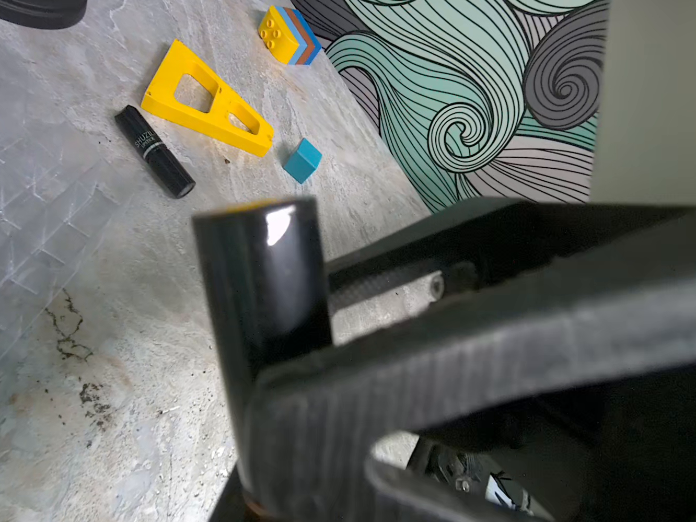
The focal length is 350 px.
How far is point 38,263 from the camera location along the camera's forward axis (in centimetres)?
19.2

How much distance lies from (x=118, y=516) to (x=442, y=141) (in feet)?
2.081

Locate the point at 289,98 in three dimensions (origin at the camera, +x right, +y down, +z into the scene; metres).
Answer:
(-0.081, -0.202, 0.462)

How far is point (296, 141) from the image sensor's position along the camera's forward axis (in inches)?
16.97

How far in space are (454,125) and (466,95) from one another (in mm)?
44

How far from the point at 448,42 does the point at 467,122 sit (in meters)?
0.120

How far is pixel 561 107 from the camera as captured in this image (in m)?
0.557

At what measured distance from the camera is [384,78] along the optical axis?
64.1 centimetres

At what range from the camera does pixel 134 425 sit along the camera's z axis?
7.69 inches

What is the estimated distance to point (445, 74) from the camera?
0.601m

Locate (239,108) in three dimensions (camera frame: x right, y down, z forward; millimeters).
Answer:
(-118, -152, 364)

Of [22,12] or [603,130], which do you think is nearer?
[603,130]

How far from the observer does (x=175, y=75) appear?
31.5cm

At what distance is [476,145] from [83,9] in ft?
1.829

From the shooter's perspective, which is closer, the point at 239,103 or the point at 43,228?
the point at 43,228

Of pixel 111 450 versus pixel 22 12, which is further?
pixel 22 12

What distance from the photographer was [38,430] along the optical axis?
0.164 meters
